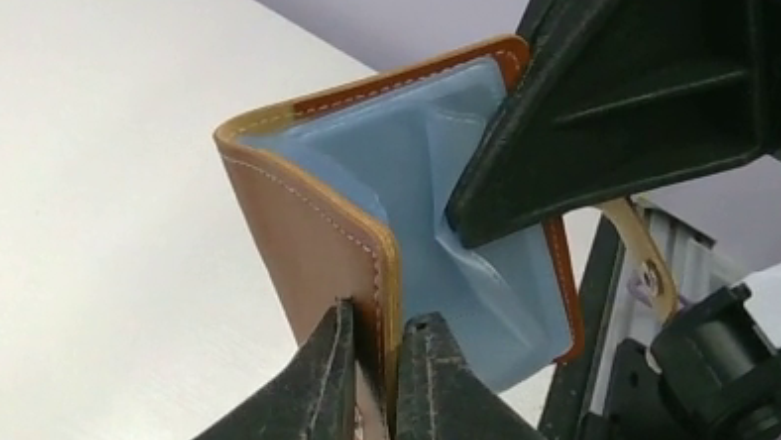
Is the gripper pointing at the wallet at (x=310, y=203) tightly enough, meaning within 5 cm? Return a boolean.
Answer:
True
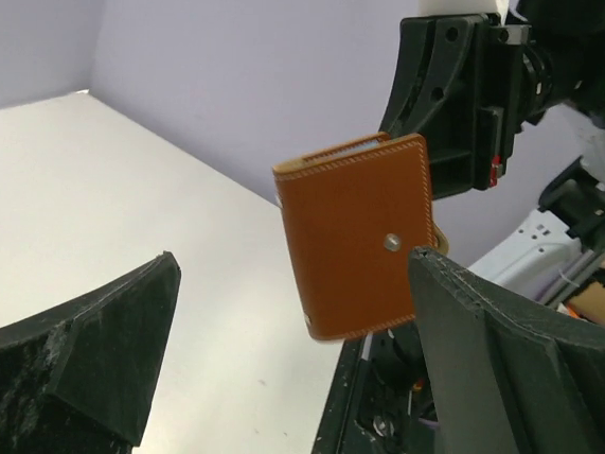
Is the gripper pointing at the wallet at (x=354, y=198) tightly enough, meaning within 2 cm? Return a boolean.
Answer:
False
